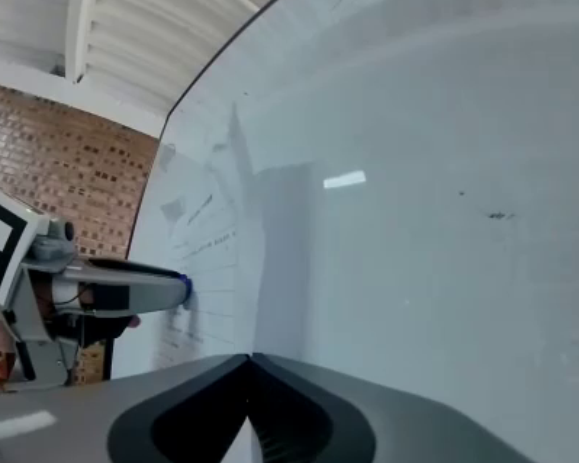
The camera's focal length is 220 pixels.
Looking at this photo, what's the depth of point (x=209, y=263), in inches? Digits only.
7.0
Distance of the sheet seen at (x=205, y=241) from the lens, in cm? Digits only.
19.4
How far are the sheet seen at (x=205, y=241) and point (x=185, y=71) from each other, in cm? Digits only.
195.3
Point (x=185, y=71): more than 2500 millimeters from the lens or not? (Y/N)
N.
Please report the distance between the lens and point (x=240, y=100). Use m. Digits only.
0.234
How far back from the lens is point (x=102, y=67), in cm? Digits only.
121.3
